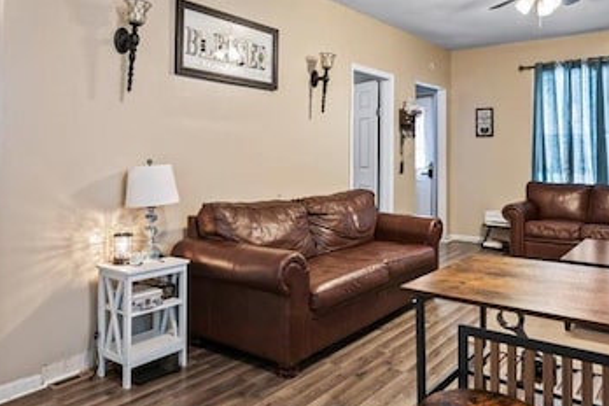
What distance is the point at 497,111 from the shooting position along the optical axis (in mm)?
6680

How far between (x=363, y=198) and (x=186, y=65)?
205 cm

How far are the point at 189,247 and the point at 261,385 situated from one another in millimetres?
943

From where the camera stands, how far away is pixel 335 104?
193 inches

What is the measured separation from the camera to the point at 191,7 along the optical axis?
3384 millimetres

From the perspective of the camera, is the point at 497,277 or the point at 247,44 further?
the point at 247,44

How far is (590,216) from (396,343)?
11.5ft

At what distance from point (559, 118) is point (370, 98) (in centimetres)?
240

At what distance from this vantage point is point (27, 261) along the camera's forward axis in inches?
107

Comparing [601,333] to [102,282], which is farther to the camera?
[601,333]

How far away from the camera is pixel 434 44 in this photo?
21.5ft

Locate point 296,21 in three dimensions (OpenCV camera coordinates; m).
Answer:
(-0.07, -1.61, 4.35)

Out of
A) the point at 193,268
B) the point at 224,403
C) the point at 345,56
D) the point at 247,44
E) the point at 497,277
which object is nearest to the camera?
the point at 497,277

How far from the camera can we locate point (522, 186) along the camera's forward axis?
6.58 m

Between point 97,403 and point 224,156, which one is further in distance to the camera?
point 224,156

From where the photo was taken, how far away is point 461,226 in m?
7.17

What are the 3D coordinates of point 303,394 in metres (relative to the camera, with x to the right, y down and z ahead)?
(0.00, 0.97, 2.74)

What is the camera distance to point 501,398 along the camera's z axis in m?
1.56

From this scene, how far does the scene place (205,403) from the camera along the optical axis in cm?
265

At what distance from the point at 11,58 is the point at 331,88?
2.91 metres

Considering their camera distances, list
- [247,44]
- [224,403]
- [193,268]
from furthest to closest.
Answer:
[247,44]
[193,268]
[224,403]

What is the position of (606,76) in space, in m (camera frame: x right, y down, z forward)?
(3.57, -1.51, 5.76)

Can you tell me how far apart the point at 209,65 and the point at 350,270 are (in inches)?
68.4
